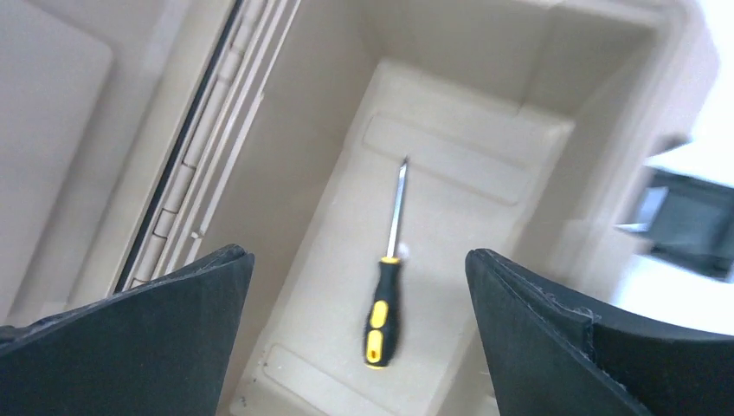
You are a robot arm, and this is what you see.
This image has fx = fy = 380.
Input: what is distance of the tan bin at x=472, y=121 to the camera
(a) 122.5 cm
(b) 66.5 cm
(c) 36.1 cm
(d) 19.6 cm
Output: c
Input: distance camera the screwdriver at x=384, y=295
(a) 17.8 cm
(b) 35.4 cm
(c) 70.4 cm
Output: b
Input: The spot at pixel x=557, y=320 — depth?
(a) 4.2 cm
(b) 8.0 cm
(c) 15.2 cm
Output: b
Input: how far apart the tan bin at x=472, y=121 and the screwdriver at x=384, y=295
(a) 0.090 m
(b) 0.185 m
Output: b
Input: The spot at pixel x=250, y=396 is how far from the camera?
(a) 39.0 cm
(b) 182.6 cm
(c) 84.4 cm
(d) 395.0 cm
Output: a
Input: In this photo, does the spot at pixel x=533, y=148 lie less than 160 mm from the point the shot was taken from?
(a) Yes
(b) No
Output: b
